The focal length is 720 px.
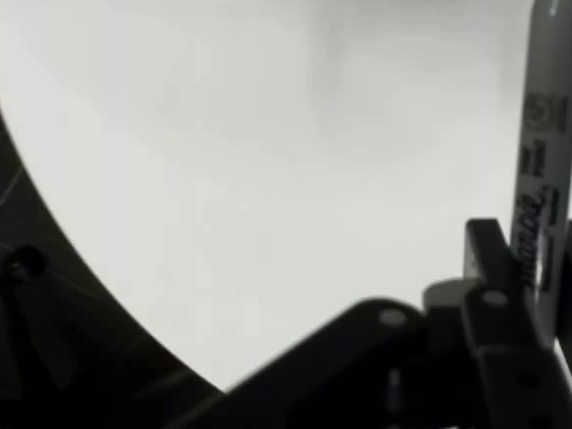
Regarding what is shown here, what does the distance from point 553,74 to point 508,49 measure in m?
0.182

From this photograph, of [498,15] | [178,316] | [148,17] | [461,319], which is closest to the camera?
[461,319]

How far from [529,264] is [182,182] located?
253 millimetres

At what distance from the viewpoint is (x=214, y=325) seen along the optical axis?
426 mm

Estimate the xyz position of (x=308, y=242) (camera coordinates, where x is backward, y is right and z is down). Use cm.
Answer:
(-37.9, 1.2, 1.4)

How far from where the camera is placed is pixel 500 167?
0.330 metres

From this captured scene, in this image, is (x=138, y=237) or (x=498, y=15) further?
(x=138, y=237)

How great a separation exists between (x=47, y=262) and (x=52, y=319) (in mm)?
138

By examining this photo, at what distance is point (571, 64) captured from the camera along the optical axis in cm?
12.7

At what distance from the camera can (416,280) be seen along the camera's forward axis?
0.379 metres

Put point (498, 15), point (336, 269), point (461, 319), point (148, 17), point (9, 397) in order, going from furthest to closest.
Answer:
point (9, 397) → point (336, 269) → point (148, 17) → point (498, 15) → point (461, 319)

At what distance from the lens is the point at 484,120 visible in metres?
0.318

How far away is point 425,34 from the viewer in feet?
0.991

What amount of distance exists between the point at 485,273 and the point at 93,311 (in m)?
1.390

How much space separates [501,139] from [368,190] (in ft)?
0.230

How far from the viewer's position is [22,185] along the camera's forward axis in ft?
4.423

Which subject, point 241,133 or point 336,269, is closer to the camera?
point 241,133

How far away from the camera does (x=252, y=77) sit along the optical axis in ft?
1.088

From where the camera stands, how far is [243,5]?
313 millimetres

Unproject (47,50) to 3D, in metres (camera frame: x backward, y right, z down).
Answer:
(-0.344, -0.106, -0.075)

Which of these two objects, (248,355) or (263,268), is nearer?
(263,268)

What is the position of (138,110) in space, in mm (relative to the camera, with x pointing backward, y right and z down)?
(-354, -68, -49)

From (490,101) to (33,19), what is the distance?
0.206 metres
